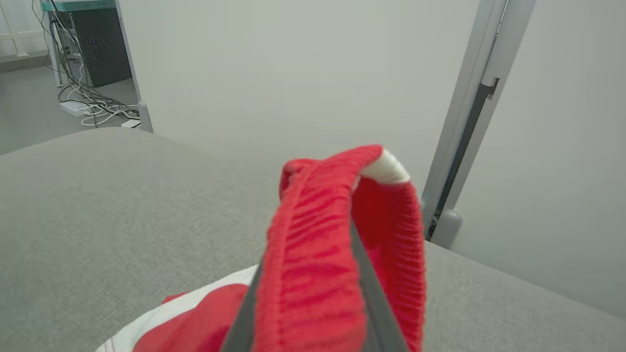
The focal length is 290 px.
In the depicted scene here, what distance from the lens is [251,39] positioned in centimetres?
63.0

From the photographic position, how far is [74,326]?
0.672 feet

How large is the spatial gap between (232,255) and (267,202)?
9.6cm

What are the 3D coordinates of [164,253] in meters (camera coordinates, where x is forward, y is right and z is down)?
(0.268, -0.139, 0.072)

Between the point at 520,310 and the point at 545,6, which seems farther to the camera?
the point at 545,6

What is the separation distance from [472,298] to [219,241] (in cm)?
24.6

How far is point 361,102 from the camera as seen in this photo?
55.3 cm

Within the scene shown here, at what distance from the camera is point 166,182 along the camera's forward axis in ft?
1.230

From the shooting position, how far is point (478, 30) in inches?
15.98

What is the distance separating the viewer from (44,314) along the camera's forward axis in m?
0.211

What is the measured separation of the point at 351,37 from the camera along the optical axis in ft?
1.667

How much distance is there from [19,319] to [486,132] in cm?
59.9

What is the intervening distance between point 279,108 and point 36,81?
2324 mm

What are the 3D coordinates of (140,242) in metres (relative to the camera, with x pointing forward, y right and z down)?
(0.277, -0.169, 0.065)

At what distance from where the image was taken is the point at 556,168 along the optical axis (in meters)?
0.428

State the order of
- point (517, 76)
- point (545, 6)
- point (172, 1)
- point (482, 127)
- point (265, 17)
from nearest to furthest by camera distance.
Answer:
1. point (545, 6)
2. point (517, 76)
3. point (482, 127)
4. point (265, 17)
5. point (172, 1)

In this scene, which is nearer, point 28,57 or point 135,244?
point 135,244
